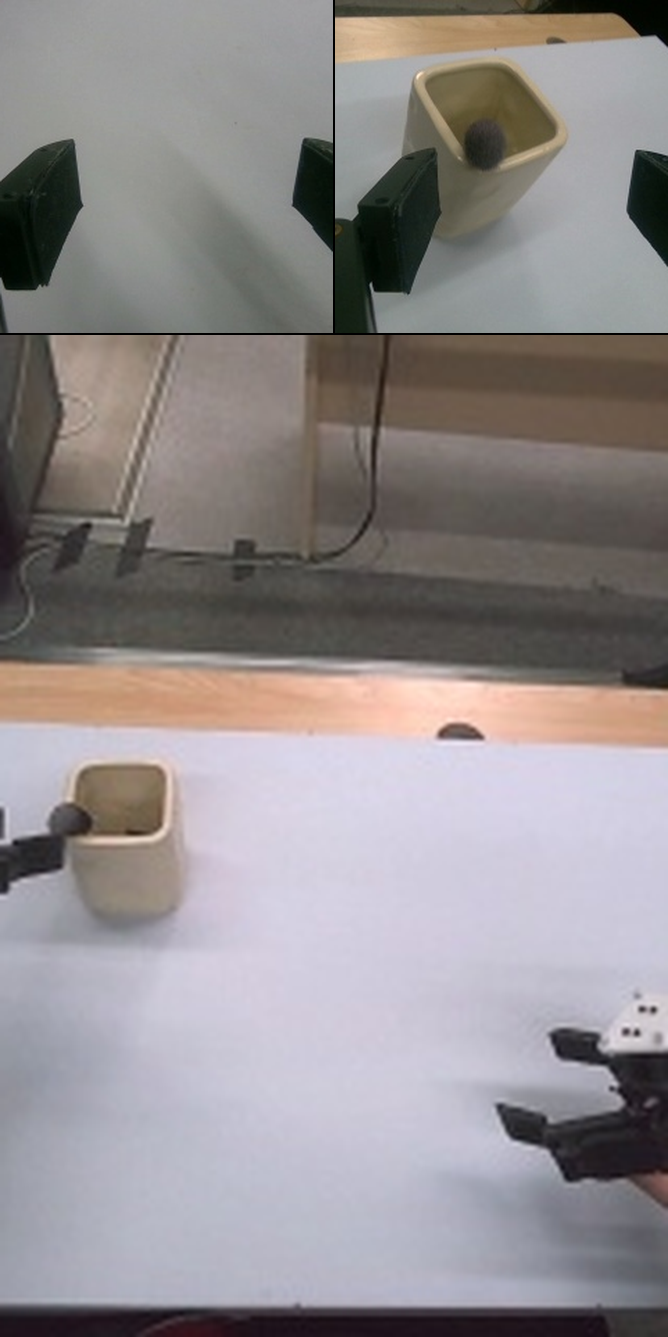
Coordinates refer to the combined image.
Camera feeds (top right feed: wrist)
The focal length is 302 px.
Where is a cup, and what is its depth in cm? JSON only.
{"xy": [500, 187], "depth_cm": 18.8}
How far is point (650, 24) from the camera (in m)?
1.154
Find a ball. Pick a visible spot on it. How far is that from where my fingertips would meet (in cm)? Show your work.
Where the fingertips would meet: pixel (529, 186), depth ≈ 11.4 cm
Ball: pixel (485, 143), depth ≈ 13.4 cm
Ahead = object depth − fingertip depth = 13.4 − 11.4 = 2.0 cm
Right of the fingertips ≈ -1.8 cm
Down from the fingertips ≈ -1.8 cm
Total distance = √(ahead² + right² + down²) = √(2.0² + (-1.8)² + (-1.8)²) = 3.2 cm
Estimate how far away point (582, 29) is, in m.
0.567
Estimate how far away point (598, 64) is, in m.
0.471
